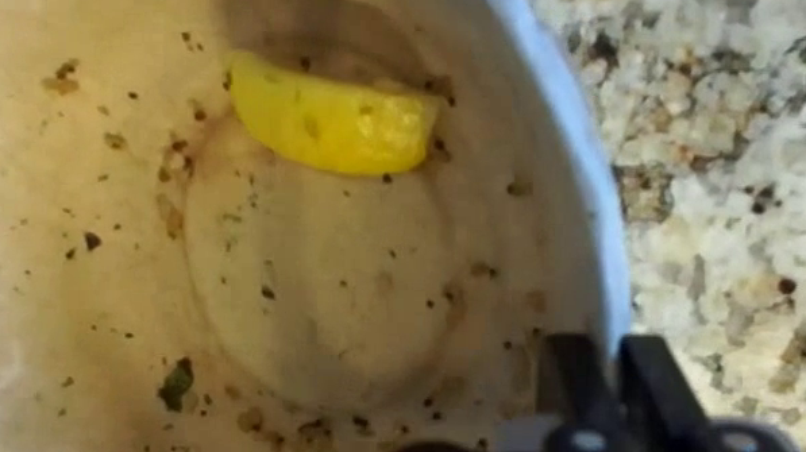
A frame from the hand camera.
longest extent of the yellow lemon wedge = 0.050 m
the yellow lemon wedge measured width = 0.022 m
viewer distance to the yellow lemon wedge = 0.233 m
